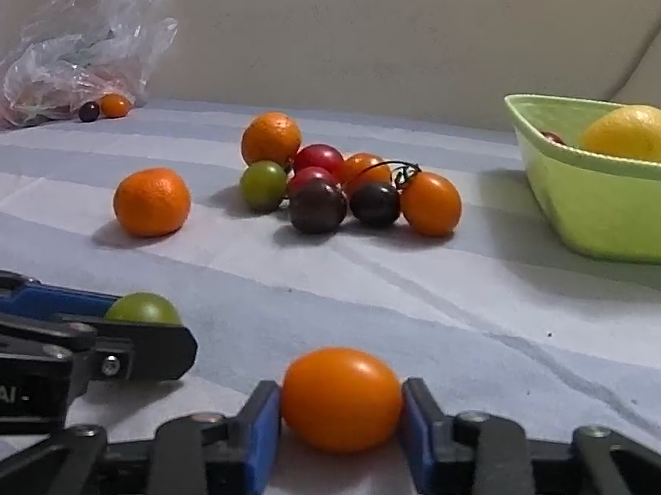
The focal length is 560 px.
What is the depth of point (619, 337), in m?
0.191
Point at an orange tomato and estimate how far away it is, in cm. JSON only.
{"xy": [340, 398], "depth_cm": 12.7}
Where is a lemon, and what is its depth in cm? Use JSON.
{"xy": [627, 131], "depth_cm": 26.0}
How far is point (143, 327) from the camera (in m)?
0.155
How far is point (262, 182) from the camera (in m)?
0.295
